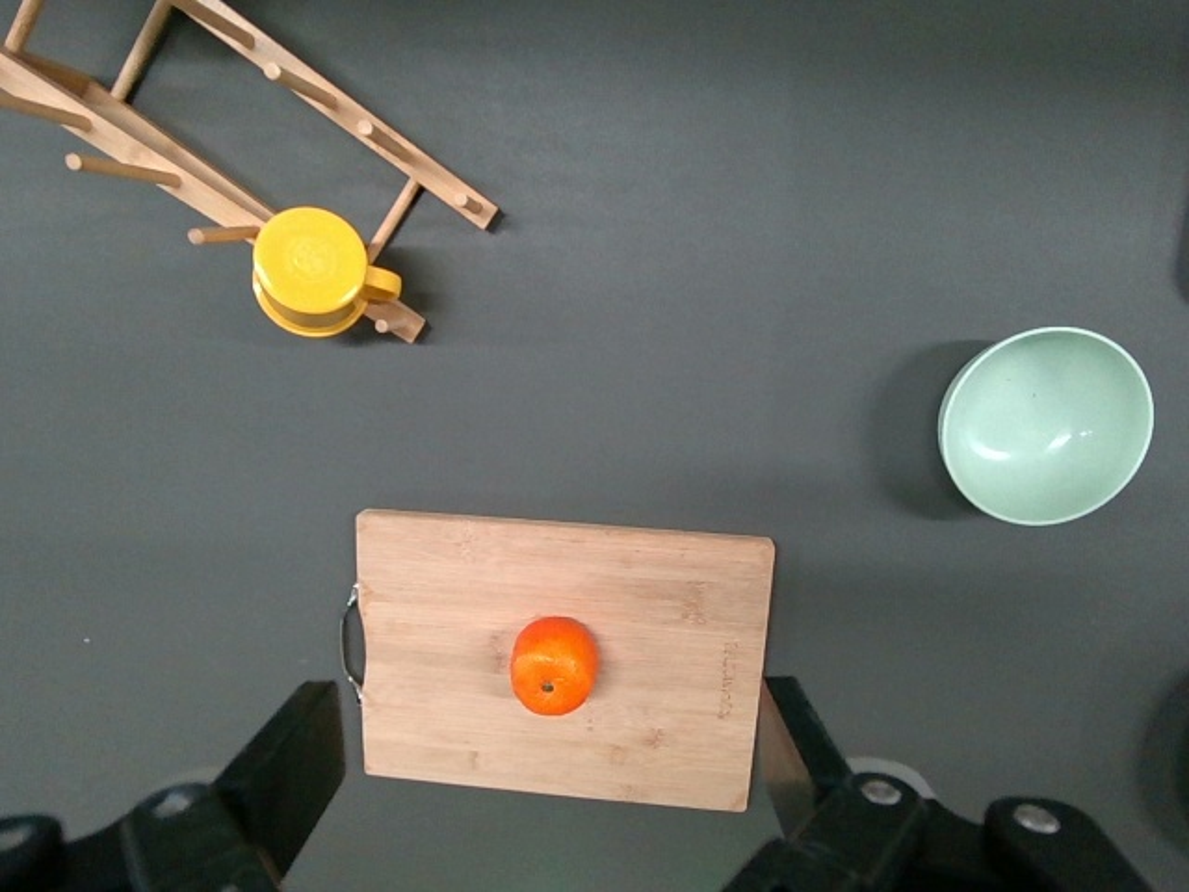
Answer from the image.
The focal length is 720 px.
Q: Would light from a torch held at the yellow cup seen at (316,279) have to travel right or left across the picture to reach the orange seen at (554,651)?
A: Right.
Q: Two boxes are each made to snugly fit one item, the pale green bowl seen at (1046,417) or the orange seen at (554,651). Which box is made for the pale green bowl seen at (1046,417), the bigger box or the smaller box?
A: The bigger box.
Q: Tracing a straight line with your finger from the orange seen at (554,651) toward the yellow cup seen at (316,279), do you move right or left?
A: Left.
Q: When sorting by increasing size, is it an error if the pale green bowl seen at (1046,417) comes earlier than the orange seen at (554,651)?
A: Yes.
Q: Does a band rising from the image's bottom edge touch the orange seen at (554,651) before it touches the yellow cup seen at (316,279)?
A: Yes.
